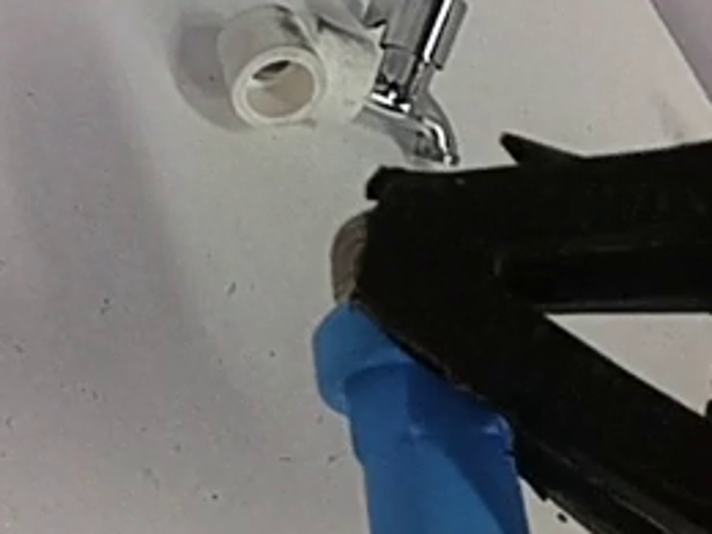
The depth of the surface at (445,310) is 10.2 centimetres.
Of the pair the surface at (614,50) and the surface at (272,89), the one farther out is the surface at (614,50).
The camera is separated from the surface at (595,75) by 54.4 centimetres.
From the viewpoint of this photo, the surface at (102,209) is 28.3 centimetres away.
The camera is separated from the surface at (475,338) by 10.1 centimetres.
The distance between the lens and the surface at (505,94) is 46.4 centimetres.
